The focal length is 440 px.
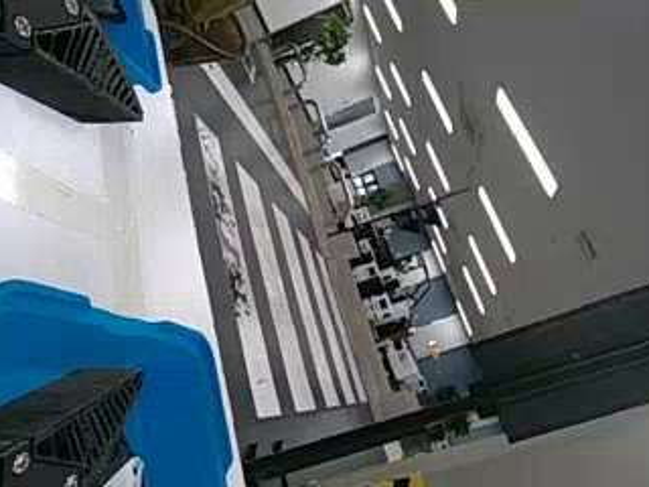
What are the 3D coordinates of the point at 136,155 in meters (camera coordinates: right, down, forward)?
(-0.251, -0.118, 0.574)

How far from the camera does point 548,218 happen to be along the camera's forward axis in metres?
4.724

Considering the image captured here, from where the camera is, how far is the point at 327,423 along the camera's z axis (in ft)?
12.769

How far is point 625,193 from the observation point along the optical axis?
323.0 cm

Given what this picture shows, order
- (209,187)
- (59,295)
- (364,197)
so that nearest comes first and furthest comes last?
(59,295), (209,187), (364,197)

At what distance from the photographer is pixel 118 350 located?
0.344 m

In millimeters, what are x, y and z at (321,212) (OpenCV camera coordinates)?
(-68, -531, 7443)

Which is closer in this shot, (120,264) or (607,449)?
(120,264)

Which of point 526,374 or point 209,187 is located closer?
point 526,374

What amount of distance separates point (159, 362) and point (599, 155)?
3.801m

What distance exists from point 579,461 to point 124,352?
2217 millimetres

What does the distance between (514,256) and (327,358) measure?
10.721 ft

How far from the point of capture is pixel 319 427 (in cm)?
361.8

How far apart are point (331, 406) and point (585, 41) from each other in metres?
3.594

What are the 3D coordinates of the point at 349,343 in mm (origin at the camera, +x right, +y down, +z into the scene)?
(361, 1489, 6570)

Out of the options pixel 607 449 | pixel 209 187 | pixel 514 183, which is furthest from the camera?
pixel 514 183

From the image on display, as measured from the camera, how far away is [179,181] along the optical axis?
2.225 ft

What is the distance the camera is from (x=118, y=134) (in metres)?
0.545

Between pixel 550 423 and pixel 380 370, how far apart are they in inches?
244.64

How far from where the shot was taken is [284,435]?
111.56 inches

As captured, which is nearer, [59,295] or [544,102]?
[59,295]

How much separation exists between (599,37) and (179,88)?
2855 millimetres

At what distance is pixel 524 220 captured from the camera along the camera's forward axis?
5460 millimetres
